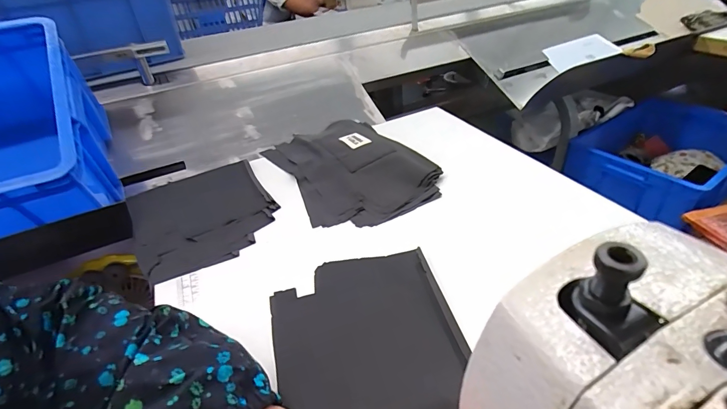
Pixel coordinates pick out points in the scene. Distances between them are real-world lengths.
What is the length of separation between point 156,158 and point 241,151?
164 mm

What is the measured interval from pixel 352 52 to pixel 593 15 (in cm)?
97.0

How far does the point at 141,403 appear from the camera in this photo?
0.771 feet

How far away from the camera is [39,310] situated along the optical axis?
27.5 cm

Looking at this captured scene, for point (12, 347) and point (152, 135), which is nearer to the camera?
point (12, 347)

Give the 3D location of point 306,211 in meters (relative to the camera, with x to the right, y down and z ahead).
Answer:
(-0.079, 0.009, 0.515)

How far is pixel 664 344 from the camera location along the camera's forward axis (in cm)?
8.1

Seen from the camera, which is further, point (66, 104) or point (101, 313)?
point (66, 104)

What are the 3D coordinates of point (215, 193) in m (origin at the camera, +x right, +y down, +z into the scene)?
(-0.221, -0.016, 0.552)

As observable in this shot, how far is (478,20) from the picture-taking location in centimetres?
116.0

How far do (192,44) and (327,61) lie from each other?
46.8cm

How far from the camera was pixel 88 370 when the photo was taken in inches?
10.19

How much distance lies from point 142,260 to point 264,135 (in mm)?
419

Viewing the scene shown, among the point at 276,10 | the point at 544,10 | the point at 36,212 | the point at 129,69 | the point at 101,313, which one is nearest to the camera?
the point at 101,313

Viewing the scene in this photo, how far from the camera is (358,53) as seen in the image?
1.007 meters

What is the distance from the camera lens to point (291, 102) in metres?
0.866

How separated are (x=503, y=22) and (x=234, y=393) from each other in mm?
1282

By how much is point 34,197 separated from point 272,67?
0.593 metres

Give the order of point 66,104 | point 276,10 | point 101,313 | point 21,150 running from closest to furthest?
point 101,313 < point 66,104 < point 21,150 < point 276,10

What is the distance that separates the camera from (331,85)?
0.920 meters

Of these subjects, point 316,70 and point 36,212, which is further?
point 316,70

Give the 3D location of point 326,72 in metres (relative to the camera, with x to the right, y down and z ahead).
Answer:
(-0.094, -0.337, 0.947)

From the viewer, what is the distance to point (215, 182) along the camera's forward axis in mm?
580
